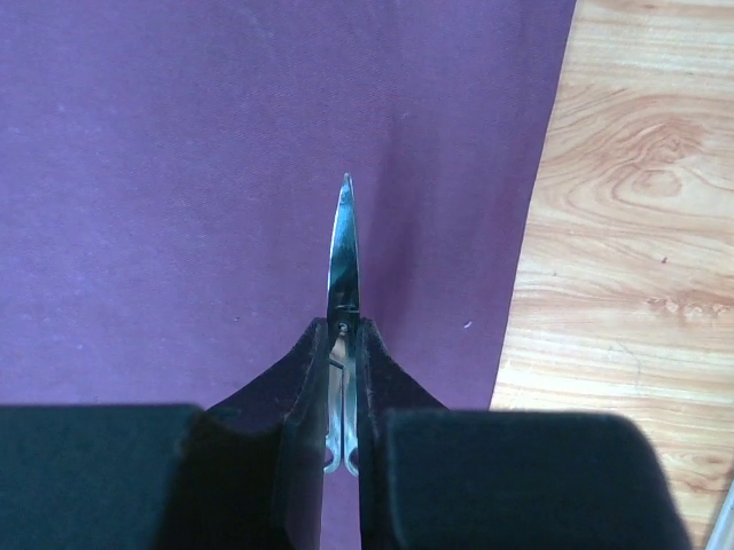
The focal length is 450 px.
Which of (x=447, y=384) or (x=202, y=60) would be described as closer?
(x=202, y=60)

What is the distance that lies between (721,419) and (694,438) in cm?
1.3

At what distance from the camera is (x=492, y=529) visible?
2.8 centimetres

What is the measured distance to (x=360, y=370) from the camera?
0.328ft

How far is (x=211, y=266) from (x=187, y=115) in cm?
5.3

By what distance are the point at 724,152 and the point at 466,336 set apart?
0.362ft

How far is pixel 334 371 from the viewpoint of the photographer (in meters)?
0.125

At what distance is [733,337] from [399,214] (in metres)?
0.143

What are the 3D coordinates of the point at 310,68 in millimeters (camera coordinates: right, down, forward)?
(-18, -67, 145)

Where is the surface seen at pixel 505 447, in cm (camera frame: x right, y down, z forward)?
(1.0, 1.2, 3.2)

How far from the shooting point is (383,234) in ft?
0.531

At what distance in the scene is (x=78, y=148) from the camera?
0.500ft

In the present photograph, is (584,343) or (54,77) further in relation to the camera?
(584,343)

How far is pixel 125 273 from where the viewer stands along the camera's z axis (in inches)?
6.53

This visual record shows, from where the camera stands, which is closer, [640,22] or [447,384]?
[640,22]

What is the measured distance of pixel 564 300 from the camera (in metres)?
0.170

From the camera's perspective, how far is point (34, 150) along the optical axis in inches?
6.00

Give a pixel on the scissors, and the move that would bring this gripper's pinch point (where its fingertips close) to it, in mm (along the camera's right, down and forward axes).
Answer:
[342, 245], offset (0, -28, -12)
